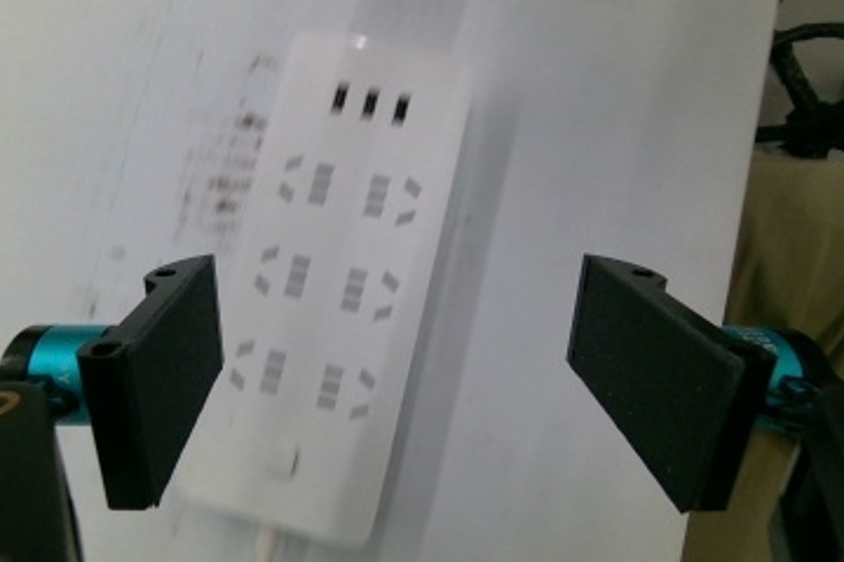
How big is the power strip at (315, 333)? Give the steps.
Physical size ≈ 21.3 cm
Opposite edges: (271, 523), (384, 45)
Size in the image = √((384 − 271)² + (523 − 45)²) = 491 px
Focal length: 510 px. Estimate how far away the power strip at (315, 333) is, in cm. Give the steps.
Depth = focal length × physical size / size in the image = 510 × 21.3 / 491 = 22.1 cm
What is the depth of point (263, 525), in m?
0.220
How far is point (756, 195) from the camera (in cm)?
34.2
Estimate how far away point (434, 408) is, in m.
0.236
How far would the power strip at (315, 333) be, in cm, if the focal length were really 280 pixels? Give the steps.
Depth = focal length × physical size / size in the image = 280 × 21.3 / 491 = 12.1 cm
